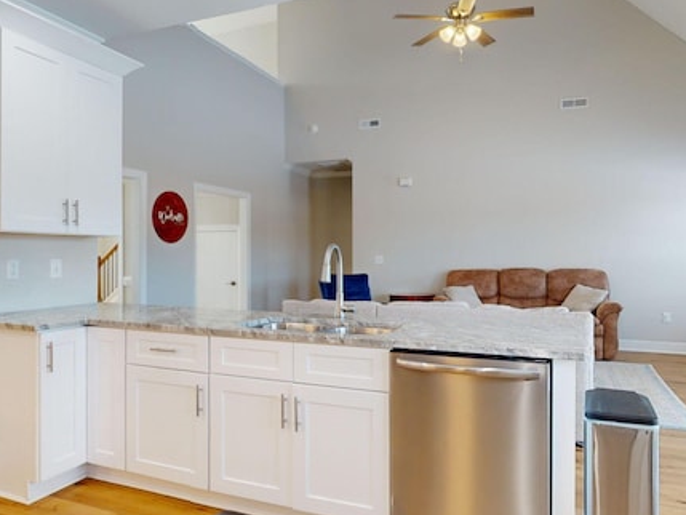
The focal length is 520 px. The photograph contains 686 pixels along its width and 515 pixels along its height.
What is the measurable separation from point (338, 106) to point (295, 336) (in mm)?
6209

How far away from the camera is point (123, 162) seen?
15.8 ft

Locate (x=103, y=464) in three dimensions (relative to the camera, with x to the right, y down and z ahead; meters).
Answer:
(-1.24, 1.07, 2.65)

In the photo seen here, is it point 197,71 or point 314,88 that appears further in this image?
point 314,88

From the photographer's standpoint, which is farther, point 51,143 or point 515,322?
point 515,322

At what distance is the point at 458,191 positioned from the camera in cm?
731

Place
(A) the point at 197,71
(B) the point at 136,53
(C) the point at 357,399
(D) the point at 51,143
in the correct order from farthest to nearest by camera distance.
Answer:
(A) the point at 197,71
(B) the point at 136,53
(D) the point at 51,143
(C) the point at 357,399

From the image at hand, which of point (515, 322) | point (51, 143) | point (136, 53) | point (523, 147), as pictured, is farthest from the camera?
point (523, 147)

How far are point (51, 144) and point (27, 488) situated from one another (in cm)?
180

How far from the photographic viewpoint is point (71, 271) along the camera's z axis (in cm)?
336

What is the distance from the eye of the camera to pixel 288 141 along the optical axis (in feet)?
26.5

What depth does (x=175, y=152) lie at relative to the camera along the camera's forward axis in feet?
18.3

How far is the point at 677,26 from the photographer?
599 cm

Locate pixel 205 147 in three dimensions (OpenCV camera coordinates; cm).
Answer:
(-165, -131, 613)

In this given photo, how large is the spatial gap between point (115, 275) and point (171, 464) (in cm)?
369

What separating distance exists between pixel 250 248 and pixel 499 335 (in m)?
5.41

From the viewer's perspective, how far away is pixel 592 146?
6.67 metres

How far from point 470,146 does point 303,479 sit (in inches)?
234

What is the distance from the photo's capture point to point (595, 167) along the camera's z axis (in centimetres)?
667

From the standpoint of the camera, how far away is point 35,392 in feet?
8.02

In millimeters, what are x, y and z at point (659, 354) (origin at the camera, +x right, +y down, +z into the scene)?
(3783, 1156, 6283)

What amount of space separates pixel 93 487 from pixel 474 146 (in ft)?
20.2
